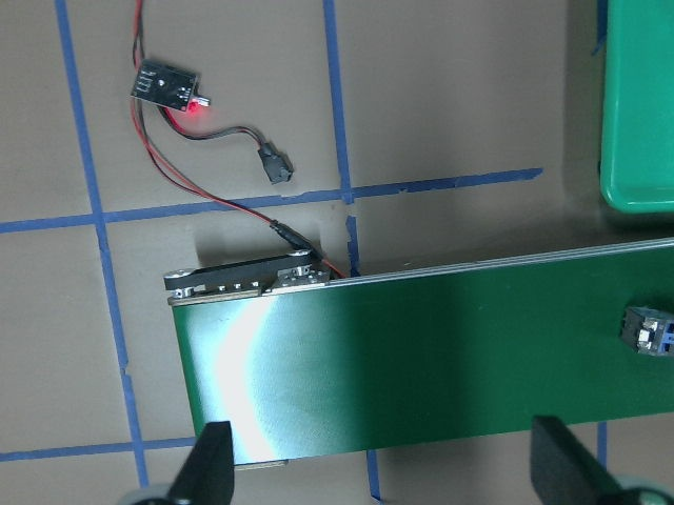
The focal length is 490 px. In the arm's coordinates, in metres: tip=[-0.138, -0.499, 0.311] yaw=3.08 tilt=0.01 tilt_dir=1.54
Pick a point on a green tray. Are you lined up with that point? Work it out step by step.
Green tray: pixel (637, 142)
Going straight down, the gripper lands at: (357, 286)
Error right in the picture ≈ 0.266 m
Error up in the picture ≈ 0.118 m
Picture right, in the arm's axes = (cos(yaw), sin(yaw)) = (cos(3.08), sin(3.08)) = (-0.998, 0.062)
Picture up, in the arm's axes = (-sin(yaw), cos(yaw)) = (-0.062, -0.998)
Move = error right × picture right + error up × picture up = 0.266 × (-0.998, 0.062) + 0.118 × (-0.062, -0.998) = (-0.273, -0.101) m
New position = tip + move = (-0.138, -0.499) + (-0.273, -0.101) = (-0.411, -0.600) m
Length of the move = √((-0.273)² + (-0.101)²) = 0.291 m
Lined up (within 0.02 m)? 0.291 ≥ 0.02, so no
